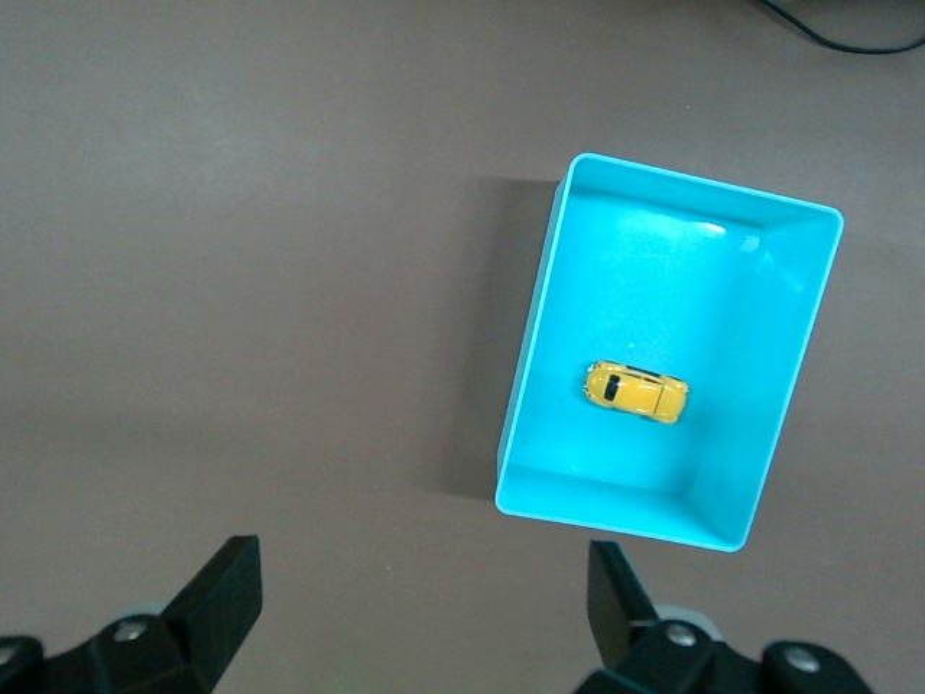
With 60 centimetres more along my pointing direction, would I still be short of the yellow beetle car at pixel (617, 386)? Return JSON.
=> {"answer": false}
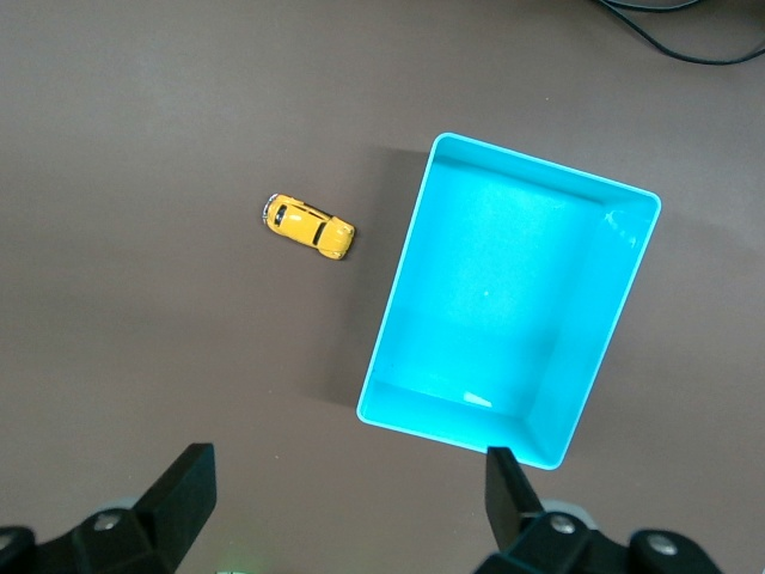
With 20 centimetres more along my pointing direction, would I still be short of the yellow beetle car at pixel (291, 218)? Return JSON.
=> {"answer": true}
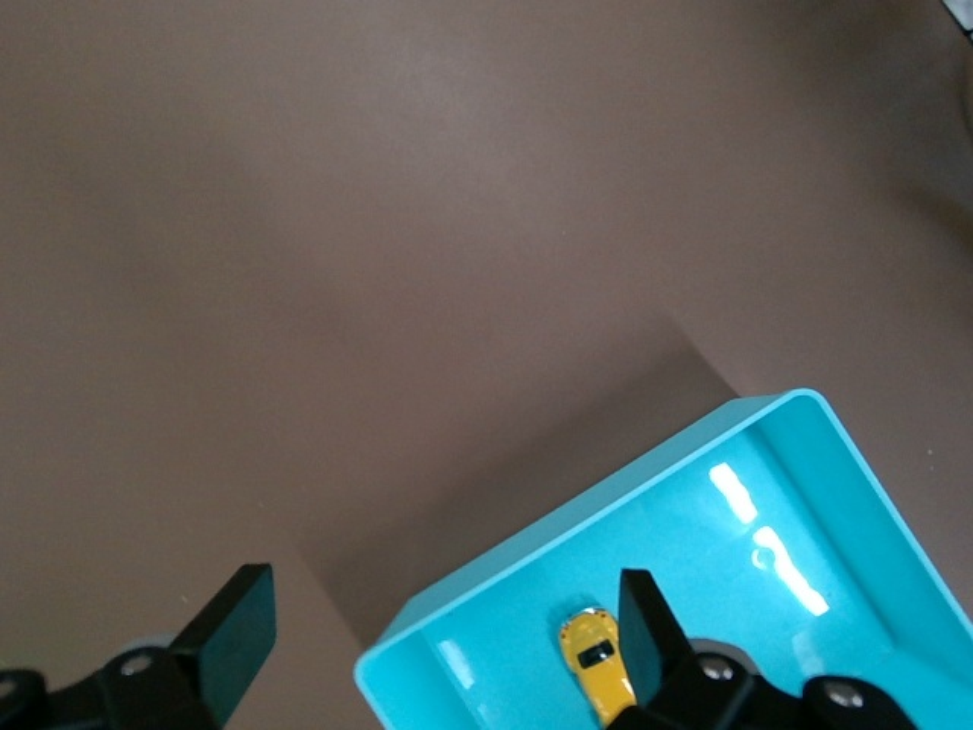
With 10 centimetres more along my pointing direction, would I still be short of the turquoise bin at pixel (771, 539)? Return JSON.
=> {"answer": true}
